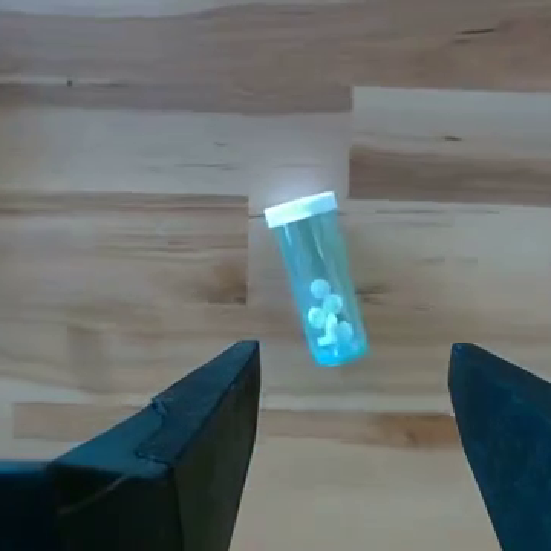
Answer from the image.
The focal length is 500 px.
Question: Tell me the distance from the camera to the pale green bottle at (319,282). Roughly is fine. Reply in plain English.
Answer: 0.19 meters or so.

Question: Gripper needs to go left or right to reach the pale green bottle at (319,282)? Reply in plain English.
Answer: That's left.

